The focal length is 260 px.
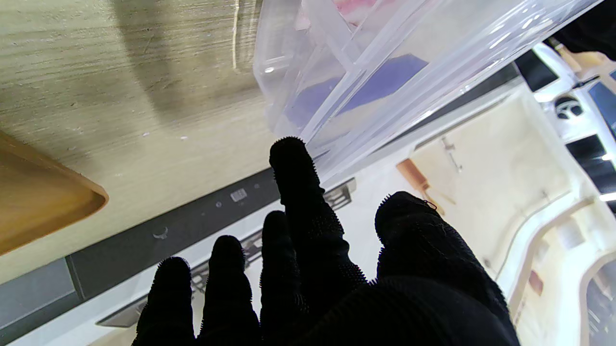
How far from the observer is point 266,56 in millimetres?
159

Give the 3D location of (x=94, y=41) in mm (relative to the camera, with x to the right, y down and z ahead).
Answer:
(-85, -55, 108)

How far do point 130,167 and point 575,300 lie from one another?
112.0 cm

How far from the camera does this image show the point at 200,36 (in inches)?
5.21

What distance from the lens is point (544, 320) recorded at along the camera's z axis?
67.7 cm

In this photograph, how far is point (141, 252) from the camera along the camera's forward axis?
0.400 metres

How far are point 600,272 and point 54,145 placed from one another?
1269 mm

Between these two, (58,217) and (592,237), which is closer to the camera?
(58,217)

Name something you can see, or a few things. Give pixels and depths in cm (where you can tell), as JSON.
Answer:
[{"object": "tray", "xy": [43, 196], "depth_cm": 18.7}, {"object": "box", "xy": [385, 58]}]

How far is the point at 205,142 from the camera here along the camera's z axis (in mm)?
251

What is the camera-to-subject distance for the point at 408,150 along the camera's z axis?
677mm

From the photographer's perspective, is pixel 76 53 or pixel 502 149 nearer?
pixel 76 53

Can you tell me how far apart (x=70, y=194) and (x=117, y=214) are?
0.424 ft

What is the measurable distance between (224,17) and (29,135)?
0.119 meters

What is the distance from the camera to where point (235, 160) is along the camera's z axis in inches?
14.03

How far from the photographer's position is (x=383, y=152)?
646 millimetres

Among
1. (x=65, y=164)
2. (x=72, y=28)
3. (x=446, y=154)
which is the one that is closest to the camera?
(x=72, y=28)

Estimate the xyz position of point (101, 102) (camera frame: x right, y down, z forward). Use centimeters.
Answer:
(-10.5, -3.9, 14.0)
